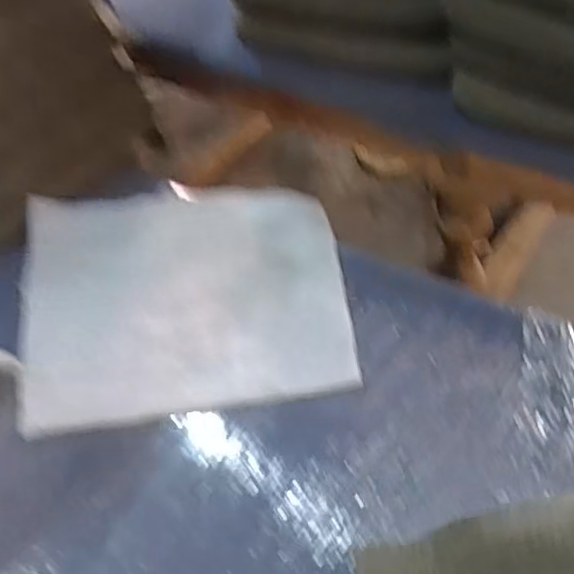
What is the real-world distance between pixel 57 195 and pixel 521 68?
2.592 ft

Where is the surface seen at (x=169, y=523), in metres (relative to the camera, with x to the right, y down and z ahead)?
(-0.147, 0.297, 0.801)

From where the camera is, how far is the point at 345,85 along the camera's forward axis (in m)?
1.235

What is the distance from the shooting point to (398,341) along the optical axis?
0.931 metres

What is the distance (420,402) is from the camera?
85.8 cm

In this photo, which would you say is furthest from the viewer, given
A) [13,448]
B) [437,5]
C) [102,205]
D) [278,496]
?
[102,205]

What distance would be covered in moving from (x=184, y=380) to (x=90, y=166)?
50.2cm

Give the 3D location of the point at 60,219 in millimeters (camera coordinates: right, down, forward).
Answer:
(-376, -103, 1195)

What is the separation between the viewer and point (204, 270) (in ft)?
3.524

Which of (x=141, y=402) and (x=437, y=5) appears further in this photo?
(x=437, y=5)

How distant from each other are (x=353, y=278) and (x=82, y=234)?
469 mm

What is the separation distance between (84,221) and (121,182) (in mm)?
160

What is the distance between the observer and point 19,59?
1.092 m

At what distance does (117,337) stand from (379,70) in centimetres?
62.5

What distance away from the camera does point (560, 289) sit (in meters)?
1.940

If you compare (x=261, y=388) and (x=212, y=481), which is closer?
(x=212, y=481)

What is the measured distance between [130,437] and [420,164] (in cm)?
72.0

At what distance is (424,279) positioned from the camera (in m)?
1.021

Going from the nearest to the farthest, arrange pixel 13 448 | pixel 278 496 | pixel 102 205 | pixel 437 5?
pixel 278 496 < pixel 13 448 < pixel 437 5 < pixel 102 205

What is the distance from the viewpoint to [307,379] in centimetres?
90.6

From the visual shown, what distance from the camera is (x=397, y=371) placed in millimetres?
896

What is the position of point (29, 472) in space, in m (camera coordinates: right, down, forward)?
(-0.335, 0.247, 0.871)

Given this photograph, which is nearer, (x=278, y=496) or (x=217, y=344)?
(x=278, y=496)
